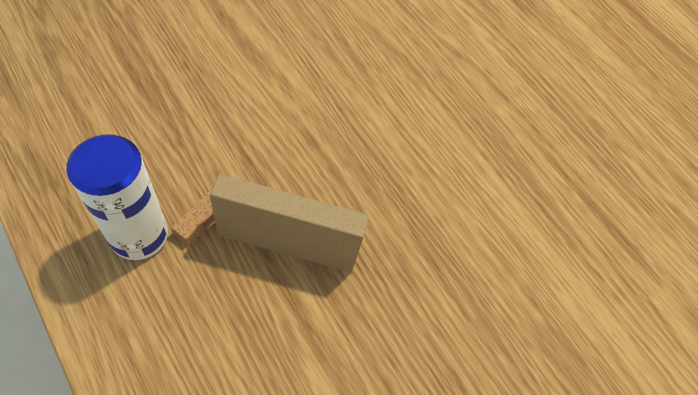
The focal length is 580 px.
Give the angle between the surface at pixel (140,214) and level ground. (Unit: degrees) ~90°
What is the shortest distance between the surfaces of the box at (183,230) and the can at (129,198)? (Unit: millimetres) ~4 mm
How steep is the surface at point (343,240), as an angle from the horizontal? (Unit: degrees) ~90°
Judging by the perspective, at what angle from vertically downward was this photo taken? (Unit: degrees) ~29°
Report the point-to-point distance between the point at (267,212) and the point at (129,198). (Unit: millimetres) ~109 mm
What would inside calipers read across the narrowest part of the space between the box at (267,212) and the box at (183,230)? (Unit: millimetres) ~5 mm
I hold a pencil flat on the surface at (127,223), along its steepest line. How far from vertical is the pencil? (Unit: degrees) ~0°
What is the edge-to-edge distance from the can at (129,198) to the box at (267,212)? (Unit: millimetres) ~46 mm
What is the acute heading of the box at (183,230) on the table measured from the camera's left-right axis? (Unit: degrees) ~53°
